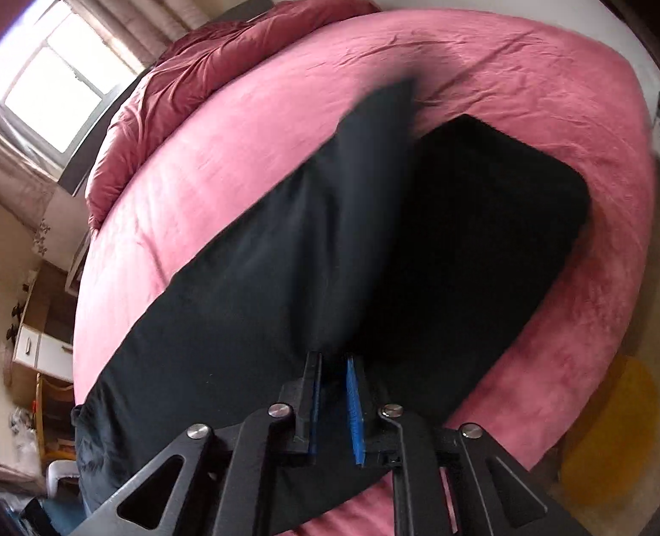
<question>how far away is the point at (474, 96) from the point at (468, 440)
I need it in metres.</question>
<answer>0.360 m</answer>
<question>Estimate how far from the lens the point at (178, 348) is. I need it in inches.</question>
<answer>8.4 in</answer>
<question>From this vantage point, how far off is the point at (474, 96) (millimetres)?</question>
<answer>243 mm</answer>
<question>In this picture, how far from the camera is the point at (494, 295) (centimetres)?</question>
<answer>13.5 cm</answer>
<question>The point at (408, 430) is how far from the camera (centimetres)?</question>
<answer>6.4 cm</answer>
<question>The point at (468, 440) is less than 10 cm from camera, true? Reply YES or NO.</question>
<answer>YES</answer>
